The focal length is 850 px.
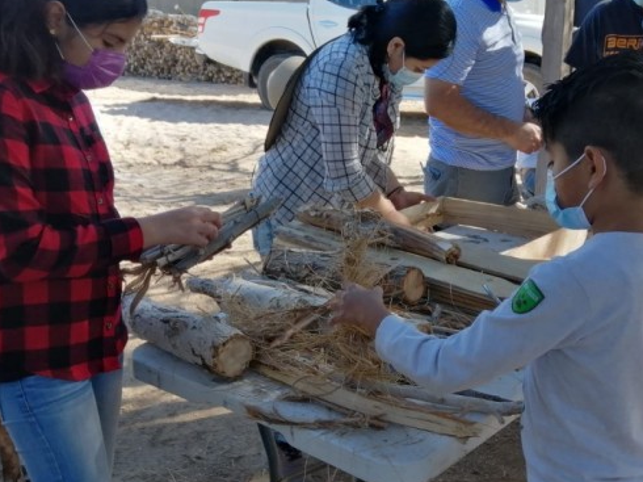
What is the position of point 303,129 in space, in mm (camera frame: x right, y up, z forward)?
(-64, 409, 3165)

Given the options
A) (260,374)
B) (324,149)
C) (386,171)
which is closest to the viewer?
(260,374)

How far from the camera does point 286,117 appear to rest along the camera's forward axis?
10.5 feet

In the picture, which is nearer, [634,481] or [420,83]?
[634,481]

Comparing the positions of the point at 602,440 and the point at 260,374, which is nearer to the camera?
the point at 602,440

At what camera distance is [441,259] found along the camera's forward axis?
3.04m

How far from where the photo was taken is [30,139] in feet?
6.02

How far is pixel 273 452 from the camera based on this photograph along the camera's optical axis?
2.67 m

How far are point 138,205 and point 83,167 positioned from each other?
6361 mm

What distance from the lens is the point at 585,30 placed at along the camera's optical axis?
430 cm

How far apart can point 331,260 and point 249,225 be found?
511mm

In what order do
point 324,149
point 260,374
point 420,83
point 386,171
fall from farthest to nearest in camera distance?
point 420,83
point 386,171
point 324,149
point 260,374

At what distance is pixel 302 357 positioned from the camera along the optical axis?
2410mm

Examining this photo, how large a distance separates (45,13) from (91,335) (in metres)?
0.72

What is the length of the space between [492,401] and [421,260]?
924mm

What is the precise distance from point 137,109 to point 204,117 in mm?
1333

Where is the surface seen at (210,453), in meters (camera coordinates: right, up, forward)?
(-0.51, -0.97, 3.90)

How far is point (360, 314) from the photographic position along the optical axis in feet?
6.01

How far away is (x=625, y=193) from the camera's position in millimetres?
1589

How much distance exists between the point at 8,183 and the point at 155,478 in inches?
88.5

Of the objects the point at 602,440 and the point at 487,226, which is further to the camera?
the point at 487,226

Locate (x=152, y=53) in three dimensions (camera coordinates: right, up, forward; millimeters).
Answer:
(-3692, 4110, 19077)

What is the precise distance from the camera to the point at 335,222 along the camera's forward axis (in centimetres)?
311
